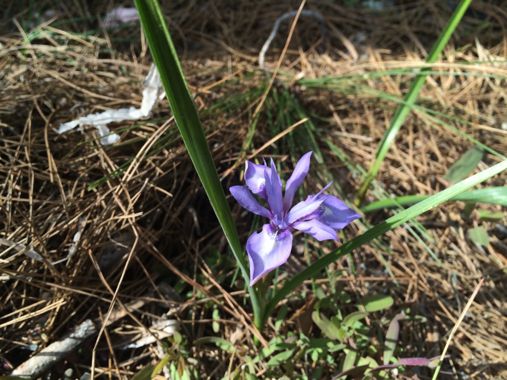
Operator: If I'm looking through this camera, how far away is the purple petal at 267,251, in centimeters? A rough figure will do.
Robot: The purple petal at 267,251 is at a depth of 12 cm.
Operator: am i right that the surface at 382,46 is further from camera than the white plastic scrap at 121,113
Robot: yes
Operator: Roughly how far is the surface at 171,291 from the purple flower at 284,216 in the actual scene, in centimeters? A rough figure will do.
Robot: In the real scene, the surface at 171,291 and the purple flower at 284,216 are separated by 8 cm, point to point.
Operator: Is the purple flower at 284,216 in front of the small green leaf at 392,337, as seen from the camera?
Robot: yes
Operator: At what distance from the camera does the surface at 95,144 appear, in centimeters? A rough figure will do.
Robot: Looking through the camera, the surface at 95,144 is about 19 cm away.
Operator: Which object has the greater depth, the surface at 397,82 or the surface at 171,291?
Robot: Of the surface at 397,82 and the surface at 171,291, the one with the larger depth is the surface at 397,82.
